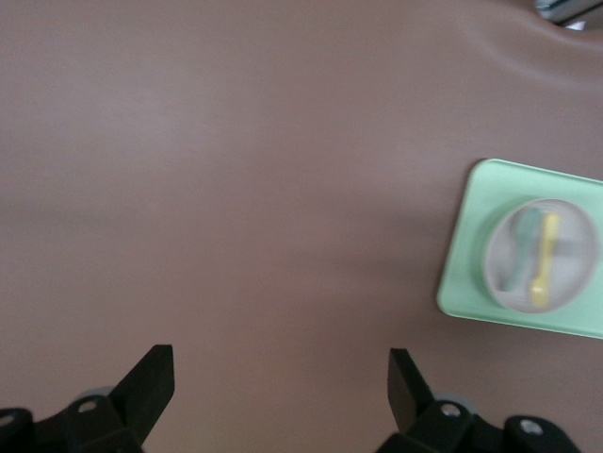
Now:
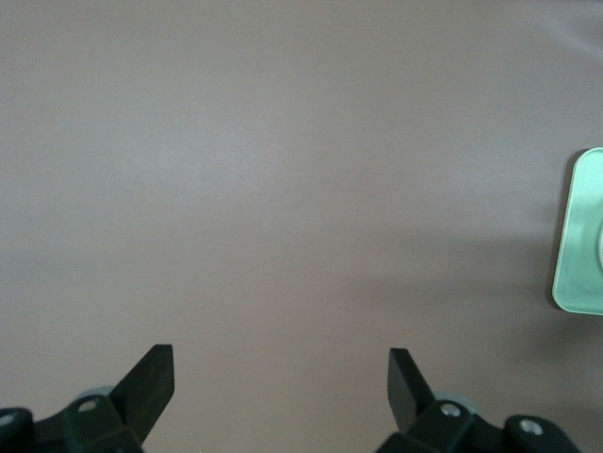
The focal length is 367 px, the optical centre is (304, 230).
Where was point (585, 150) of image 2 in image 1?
[482, 159]
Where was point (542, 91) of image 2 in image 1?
[449, 93]
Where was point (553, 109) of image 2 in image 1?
[458, 114]
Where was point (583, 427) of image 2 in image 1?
hidden
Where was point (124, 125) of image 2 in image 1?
out of view
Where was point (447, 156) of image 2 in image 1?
[348, 151]
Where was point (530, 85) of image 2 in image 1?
[439, 85]
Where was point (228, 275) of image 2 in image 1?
[103, 260]
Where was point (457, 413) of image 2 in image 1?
on the gripper
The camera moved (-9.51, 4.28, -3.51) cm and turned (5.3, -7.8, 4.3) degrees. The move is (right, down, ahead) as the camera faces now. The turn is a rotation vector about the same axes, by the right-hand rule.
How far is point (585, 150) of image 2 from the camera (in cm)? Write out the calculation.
In image 1: (482, 159)
Lens distortion: small
Corrected for the turn = (482, 159) rotated by (-5.3, 7.8, -4.3) degrees = (540, 174)
Shift in x = 540 - 585 = -45 px
Pixels from centre = 540 - 304 = 236 px
Depth = (focal length × move right - pixels from centre × move ahead) / shift = (367 × (-9.51) - 236 × (-3.51)) / (-45) = (-3490.17 - (-828.36)) / (-45) = -2661.81 / (-45) = 59.2 cm
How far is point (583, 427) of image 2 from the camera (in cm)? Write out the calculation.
In image 1: hidden, so can't triangulate
Depth ≈ 61.9 cm
